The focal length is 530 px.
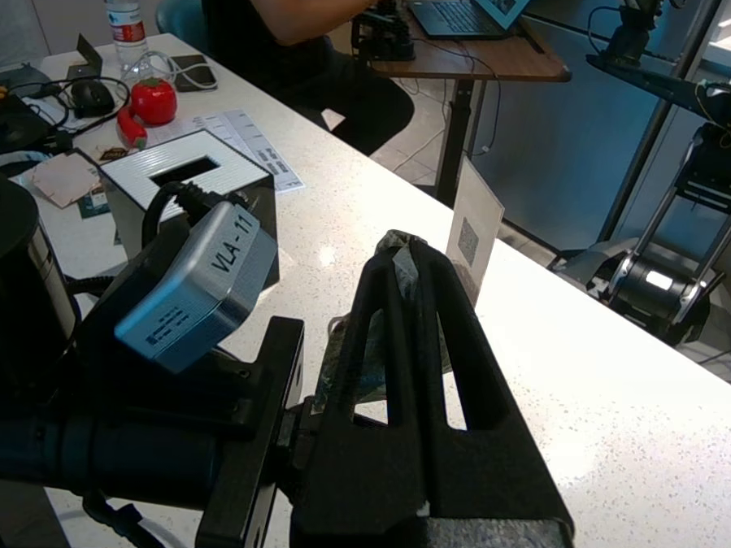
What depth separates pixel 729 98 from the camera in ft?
3.292

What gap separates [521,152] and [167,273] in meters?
1.713

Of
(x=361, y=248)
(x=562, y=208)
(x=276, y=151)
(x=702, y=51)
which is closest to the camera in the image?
(x=361, y=248)

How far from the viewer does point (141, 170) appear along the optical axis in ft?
1.820

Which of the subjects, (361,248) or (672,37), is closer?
(361,248)

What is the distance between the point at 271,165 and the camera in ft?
2.833

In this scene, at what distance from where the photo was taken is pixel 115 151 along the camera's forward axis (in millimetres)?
863

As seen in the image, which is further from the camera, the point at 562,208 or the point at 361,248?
the point at 562,208

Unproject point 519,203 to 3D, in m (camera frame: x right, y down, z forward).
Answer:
(0.533, -0.246, 1.833)

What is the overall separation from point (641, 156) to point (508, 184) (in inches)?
19.56

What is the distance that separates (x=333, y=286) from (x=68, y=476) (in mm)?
475

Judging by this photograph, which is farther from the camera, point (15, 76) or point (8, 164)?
point (15, 76)

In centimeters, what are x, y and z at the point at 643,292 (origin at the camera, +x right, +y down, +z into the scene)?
(65.6, 4.3, 123.3)

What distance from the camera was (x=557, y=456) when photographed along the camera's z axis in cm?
49.7

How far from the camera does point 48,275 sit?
0.177 metres

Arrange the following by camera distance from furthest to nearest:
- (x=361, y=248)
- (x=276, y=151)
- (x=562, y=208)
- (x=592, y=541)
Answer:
(x=562, y=208) → (x=276, y=151) → (x=361, y=248) → (x=592, y=541)

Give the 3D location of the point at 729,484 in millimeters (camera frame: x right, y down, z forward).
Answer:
(338, 196, 478)

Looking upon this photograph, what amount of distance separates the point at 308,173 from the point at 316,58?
2.226ft

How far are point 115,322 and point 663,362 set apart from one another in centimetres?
59.5

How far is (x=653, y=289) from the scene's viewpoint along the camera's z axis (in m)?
1.216

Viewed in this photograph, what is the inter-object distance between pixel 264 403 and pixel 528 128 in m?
1.645

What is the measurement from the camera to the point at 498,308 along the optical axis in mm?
644

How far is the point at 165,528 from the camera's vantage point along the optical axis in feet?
1.414
